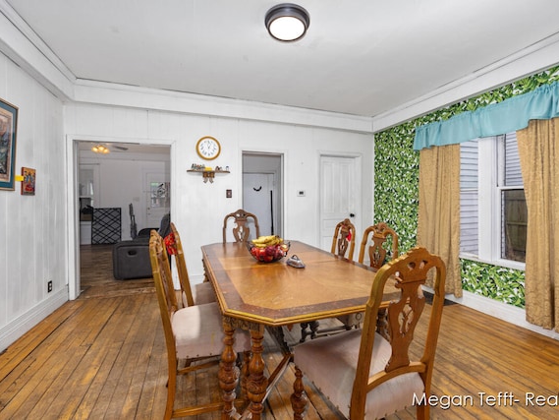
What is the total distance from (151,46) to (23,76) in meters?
1.14

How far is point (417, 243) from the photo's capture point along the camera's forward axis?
12.4ft

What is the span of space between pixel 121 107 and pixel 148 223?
5197 millimetres

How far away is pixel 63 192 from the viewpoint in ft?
10.8

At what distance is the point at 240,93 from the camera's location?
3.63 meters

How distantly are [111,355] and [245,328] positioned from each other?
5.23 feet

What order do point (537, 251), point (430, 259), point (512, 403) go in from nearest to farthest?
point (430, 259), point (512, 403), point (537, 251)

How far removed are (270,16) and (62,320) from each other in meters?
3.29

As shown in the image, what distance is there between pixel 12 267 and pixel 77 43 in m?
1.96

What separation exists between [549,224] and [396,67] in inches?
78.0

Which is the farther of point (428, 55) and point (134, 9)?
point (428, 55)

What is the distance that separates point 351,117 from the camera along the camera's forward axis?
445cm

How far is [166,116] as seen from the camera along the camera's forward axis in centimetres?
369

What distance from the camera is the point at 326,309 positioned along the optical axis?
1199 mm

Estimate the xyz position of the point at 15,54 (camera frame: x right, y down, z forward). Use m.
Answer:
(-2.06, -1.21, 2.23)

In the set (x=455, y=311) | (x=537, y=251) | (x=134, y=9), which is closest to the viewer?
(x=134, y=9)

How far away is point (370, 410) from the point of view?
1056 mm

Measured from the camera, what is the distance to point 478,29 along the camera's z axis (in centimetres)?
223

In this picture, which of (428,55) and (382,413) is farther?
(428,55)

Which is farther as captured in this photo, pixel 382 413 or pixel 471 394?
pixel 471 394

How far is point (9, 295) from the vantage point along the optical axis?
2302 millimetres

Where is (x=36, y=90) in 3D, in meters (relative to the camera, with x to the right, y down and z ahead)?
(-2.31, -1.14, 2.72)

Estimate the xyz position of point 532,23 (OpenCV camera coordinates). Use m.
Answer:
(1.91, -1.41, 2.15)
